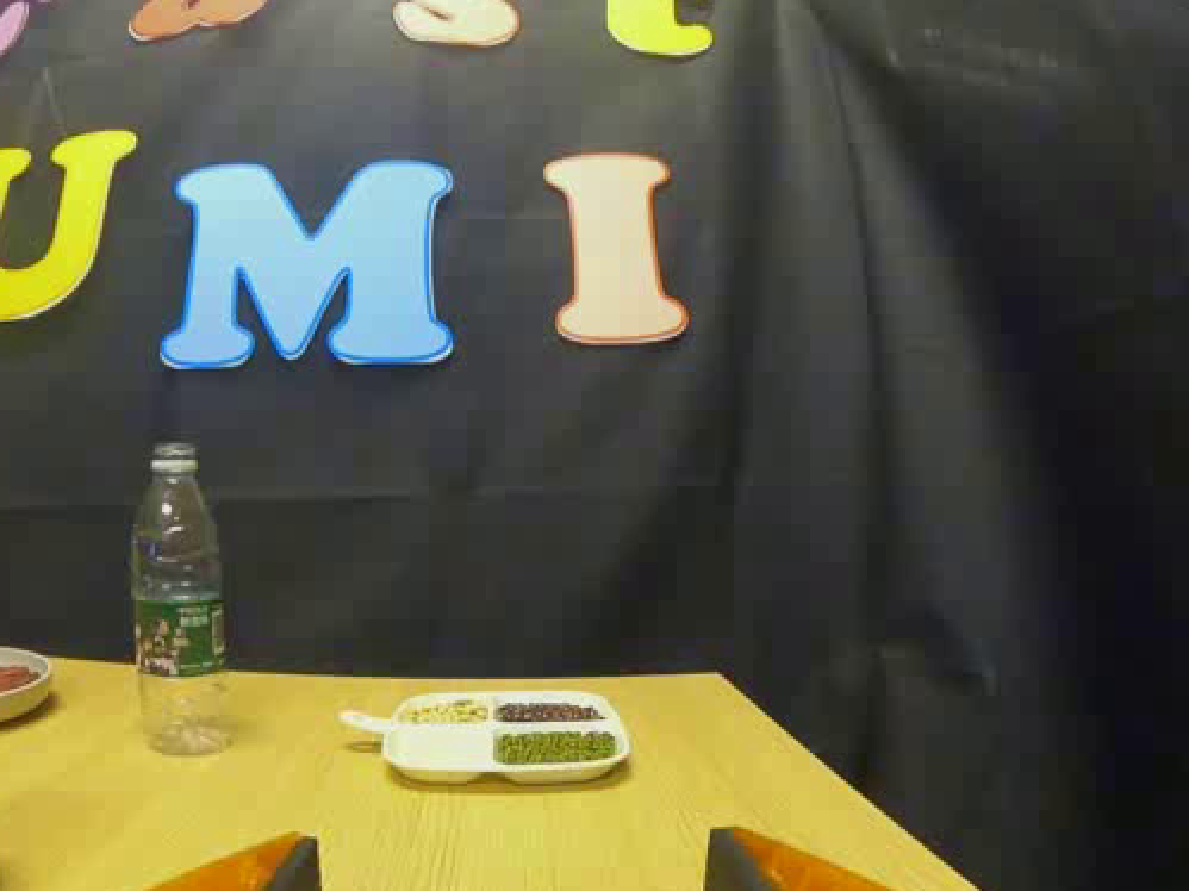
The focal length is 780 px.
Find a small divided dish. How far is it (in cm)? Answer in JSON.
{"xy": [446, 751], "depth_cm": 45.0}
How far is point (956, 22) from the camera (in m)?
0.738
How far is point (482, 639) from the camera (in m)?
0.882
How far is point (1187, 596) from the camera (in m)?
0.532
